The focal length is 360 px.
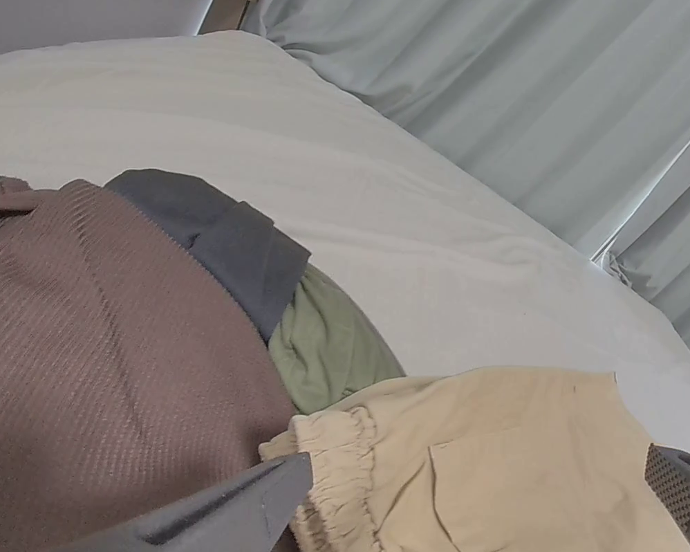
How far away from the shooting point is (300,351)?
0.211m

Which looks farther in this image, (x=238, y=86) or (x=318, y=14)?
(x=318, y=14)

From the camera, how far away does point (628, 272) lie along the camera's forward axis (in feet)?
3.706

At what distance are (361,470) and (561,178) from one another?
120.2cm

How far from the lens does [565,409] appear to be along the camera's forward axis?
30.1 cm

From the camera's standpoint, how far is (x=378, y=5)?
869 millimetres

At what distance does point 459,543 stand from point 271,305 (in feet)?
0.548

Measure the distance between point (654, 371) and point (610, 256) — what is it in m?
0.733

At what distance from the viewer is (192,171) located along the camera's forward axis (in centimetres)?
33.8

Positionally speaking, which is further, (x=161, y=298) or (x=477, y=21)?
(x=477, y=21)

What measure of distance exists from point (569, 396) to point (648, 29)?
115.0 centimetres

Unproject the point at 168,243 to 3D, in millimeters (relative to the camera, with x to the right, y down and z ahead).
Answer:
(-98, -17, 199)

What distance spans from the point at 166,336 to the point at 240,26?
1096 mm

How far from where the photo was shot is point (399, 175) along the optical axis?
25.77 inches

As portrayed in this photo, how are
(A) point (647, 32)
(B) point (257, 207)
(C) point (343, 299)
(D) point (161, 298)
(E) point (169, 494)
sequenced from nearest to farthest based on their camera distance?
(E) point (169, 494)
(D) point (161, 298)
(C) point (343, 299)
(B) point (257, 207)
(A) point (647, 32)

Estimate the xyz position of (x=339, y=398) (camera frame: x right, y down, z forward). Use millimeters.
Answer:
(-6, 68, 203)

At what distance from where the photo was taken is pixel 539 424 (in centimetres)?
26.0

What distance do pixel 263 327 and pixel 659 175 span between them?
54.90 inches

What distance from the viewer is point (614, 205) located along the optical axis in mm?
1021

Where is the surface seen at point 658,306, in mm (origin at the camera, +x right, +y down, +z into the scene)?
(1395, 147, 1201)

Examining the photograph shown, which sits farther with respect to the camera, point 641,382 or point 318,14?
point 318,14

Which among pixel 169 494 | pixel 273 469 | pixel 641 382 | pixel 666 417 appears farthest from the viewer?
pixel 641 382

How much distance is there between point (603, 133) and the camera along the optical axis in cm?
89.8
